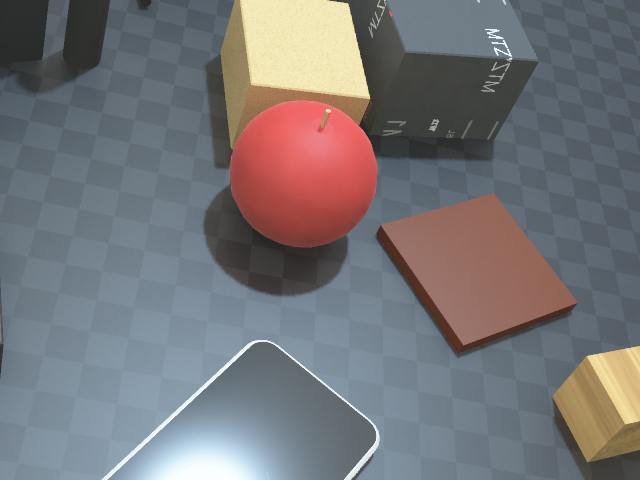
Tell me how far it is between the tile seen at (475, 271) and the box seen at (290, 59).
~146 mm

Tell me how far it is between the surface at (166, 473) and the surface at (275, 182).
~142 mm

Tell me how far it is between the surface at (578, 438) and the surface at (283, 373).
~148 mm

